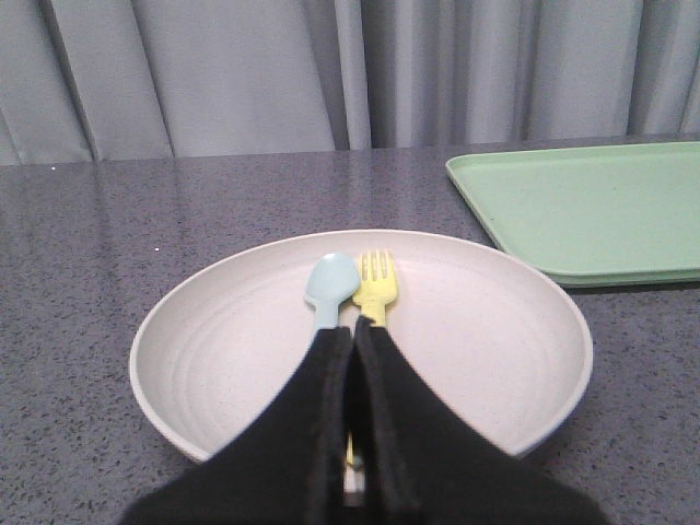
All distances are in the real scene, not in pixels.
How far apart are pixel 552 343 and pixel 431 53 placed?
18.55 inches

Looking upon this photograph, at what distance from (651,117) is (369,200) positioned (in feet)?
1.303

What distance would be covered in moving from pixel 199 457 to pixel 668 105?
0.668 meters

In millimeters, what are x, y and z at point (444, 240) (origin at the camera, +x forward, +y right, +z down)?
(323, 57, 1)

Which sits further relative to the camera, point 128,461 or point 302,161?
point 302,161

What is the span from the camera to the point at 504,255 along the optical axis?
11.73 inches

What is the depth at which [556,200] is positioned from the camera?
0.446 meters

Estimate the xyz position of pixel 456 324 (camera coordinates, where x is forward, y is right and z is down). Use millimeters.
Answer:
(283, 56, 45)

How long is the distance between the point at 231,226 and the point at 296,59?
26.2cm

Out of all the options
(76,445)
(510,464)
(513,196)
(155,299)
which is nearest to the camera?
(510,464)

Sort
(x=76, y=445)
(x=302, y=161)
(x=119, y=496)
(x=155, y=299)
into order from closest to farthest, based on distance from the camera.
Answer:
(x=119, y=496) < (x=76, y=445) < (x=155, y=299) < (x=302, y=161)

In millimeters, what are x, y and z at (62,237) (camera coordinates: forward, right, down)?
(431, -229, 0)

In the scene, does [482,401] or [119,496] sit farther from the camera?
[482,401]

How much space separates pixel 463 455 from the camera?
0.069 m

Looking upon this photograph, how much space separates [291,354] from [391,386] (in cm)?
18.2

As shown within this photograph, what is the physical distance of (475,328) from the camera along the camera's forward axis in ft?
0.912

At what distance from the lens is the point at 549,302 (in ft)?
0.863

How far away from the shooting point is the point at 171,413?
8.38 inches

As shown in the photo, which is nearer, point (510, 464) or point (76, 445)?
point (510, 464)

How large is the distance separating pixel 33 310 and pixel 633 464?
1.058ft

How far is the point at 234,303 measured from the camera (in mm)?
299

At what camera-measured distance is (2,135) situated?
24.99 inches

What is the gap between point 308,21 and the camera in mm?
609
